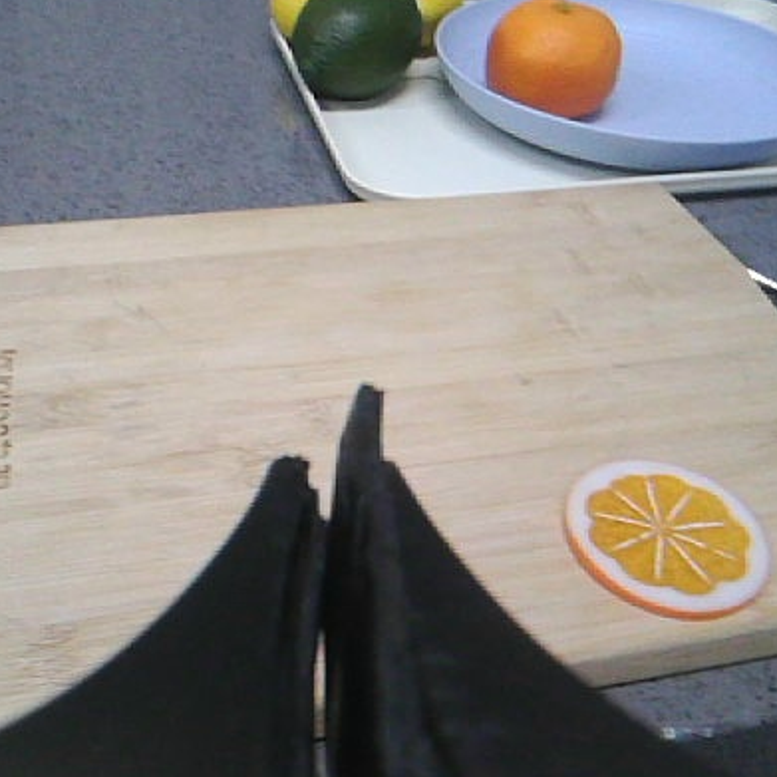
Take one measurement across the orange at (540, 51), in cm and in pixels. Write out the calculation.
Real size ≈ 7.0 cm
Opposite edges: (489, 37), (616, 72)
Apparent size = √((616 - 489)² + (72 - 37)²) = 132 px
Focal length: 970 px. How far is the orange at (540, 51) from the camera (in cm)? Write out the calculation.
Distance = focal length · real size / apparent size = 970 · 7.0 / 132 = 51.4 cm
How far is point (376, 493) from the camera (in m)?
0.108
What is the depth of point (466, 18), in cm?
61.2
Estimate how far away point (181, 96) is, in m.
0.572
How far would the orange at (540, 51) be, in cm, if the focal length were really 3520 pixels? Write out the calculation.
Distance = focal length · real size / apparent size = 3520 · 7.0 / 132 = 186.7 cm
